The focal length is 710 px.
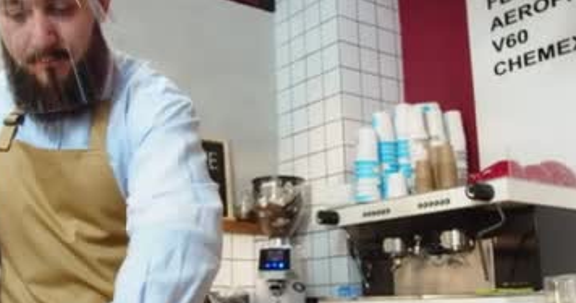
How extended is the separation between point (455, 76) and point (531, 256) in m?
1.05

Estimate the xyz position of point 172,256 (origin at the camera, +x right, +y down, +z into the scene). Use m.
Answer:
(-0.13, 0.12, 0.80)

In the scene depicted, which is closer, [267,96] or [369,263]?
[369,263]

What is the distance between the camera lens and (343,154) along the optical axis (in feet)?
9.77

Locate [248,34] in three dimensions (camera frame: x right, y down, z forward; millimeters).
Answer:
(-188, -549, 3396)

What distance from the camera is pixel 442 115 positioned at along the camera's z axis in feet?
9.38

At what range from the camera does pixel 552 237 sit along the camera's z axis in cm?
229

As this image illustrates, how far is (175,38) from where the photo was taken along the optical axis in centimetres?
314

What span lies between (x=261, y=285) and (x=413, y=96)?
118 centimetres

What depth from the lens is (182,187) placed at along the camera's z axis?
0.88 meters

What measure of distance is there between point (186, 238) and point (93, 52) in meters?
0.34

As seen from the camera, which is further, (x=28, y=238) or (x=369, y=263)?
(x=369, y=263)

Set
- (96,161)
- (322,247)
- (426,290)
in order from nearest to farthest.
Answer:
(96,161) → (426,290) → (322,247)

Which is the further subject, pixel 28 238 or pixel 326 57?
pixel 326 57

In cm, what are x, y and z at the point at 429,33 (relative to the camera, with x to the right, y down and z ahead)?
(63, -53, 323)

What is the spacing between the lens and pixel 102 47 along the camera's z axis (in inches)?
40.3

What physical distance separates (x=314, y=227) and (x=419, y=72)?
865 mm

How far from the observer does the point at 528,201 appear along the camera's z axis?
2179 mm

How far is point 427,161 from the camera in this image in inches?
101

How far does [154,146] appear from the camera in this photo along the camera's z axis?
3.11 ft

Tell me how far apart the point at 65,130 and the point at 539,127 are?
2.08 metres

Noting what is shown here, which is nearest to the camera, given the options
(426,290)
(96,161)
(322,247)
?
(96,161)

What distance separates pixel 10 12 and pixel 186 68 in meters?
2.18
